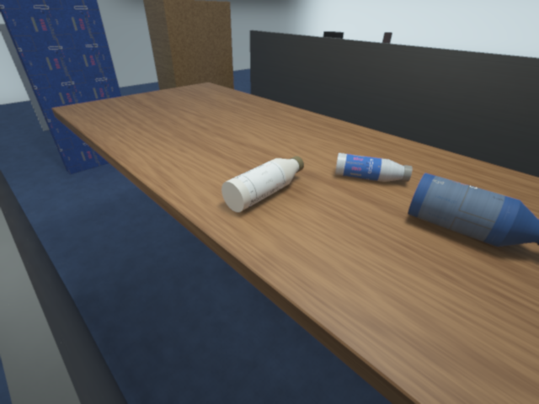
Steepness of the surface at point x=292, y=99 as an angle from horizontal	90°
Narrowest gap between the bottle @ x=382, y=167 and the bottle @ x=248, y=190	62 millimeters
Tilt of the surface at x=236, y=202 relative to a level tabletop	90°
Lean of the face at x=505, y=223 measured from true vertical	27°
